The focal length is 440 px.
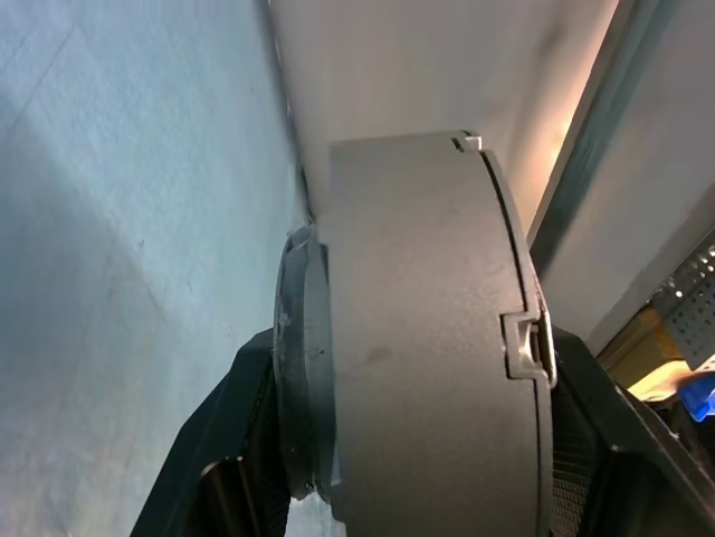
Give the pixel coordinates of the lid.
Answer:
[299, 370]

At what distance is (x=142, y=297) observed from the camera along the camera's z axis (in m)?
0.195

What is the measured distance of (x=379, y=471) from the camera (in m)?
0.063

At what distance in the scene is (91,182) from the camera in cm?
16.2

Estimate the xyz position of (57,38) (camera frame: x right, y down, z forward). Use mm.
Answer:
(-101, -79, 146)

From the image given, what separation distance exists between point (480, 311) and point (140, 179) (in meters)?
0.188

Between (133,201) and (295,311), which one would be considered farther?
(133,201)

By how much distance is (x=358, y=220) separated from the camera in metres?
0.073

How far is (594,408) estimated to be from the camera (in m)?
0.066

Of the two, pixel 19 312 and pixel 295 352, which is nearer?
pixel 295 352

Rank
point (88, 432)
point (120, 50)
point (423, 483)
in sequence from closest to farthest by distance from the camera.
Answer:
point (423, 483) < point (88, 432) < point (120, 50)

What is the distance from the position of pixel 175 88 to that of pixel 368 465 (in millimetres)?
254

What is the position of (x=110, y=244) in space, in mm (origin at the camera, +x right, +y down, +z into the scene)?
(-97, -11, 172)

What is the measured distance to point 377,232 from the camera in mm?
71

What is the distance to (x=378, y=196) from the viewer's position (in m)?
0.076

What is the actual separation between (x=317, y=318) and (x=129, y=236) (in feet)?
0.488

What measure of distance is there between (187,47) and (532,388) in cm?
29.3

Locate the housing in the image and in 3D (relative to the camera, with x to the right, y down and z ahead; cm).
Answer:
[430, 337], at (1.1, 0.9, 6.5)

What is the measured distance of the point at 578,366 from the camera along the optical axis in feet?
0.245
